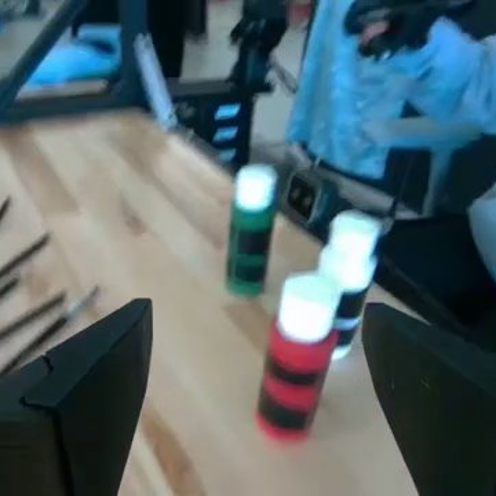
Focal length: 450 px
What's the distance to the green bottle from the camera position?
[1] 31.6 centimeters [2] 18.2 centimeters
1
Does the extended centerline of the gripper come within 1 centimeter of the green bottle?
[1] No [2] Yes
1
